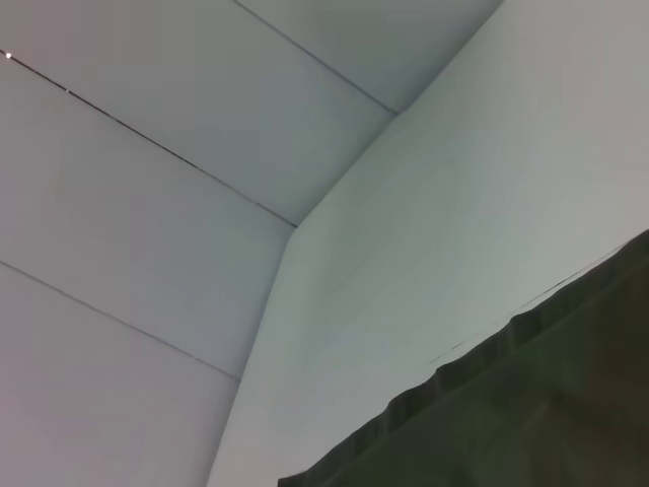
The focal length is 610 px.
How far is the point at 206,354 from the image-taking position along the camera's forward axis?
1.088 m

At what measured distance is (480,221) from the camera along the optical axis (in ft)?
1.967

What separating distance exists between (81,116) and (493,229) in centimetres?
91.8

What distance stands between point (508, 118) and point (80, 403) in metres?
0.735

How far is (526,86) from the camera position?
2.200ft

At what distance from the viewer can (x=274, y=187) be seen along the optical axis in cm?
126.0

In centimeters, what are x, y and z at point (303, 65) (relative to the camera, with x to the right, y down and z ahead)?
(-4.6, -30.5, 104.2)

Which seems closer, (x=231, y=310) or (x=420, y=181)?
(x=420, y=181)

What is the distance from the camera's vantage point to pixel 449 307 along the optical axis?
56.4 centimetres

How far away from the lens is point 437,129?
85.7 centimetres

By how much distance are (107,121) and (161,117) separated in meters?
0.124

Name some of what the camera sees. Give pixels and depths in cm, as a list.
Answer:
- shirt (548, 407): 39.0 cm
- pale panelled wall (153, 203): 118.3 cm

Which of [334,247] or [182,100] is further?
[182,100]

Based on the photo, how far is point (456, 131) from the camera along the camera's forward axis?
0.784 m

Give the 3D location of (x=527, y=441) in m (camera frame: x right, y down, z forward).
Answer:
(0.124, 0.123, 0.390)

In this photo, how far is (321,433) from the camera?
668mm

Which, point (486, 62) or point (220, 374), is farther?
point (220, 374)

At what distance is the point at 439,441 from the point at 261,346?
0.646 meters
